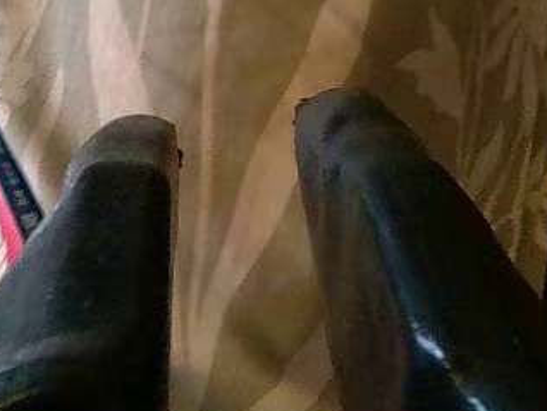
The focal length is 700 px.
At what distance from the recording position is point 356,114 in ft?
0.294

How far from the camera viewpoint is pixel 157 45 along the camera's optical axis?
18.4 cm

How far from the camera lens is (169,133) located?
0.317 feet

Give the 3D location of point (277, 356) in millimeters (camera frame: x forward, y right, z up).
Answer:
(170, 0, -36)

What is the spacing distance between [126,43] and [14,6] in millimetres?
64

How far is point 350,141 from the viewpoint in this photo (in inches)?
3.20

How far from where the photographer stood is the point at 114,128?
91 millimetres

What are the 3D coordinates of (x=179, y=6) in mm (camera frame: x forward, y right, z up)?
(181, -26, 54)

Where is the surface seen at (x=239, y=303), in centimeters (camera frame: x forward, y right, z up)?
(17.1, -0.9, -2.3)

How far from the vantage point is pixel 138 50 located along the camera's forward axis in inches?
7.40

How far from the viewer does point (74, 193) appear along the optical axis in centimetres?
7.1

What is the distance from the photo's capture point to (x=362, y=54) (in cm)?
17.5

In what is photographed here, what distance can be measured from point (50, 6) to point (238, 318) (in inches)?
4.61

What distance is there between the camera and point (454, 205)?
7.0cm
